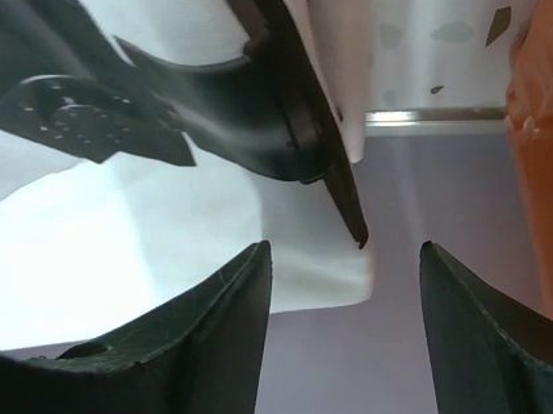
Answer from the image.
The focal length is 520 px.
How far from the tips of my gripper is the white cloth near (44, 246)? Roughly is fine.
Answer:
9 cm
